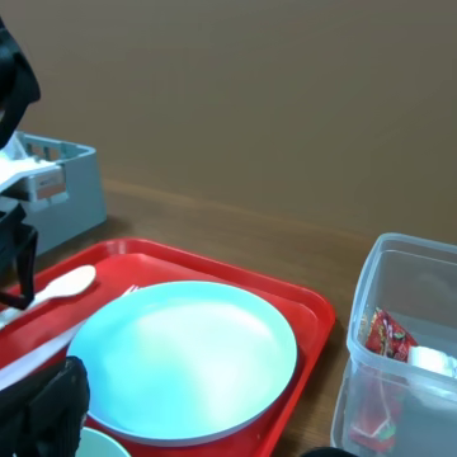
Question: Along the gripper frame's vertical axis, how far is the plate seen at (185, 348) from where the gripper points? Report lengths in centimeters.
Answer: 18 centimeters down.

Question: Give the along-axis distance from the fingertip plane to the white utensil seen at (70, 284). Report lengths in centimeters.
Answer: 28 centimeters.

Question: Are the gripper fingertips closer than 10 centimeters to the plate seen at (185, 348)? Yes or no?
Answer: No.

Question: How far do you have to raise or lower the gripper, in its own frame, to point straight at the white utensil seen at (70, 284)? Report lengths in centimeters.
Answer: 16 centimeters down.

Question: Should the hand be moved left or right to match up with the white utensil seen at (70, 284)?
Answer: Left.

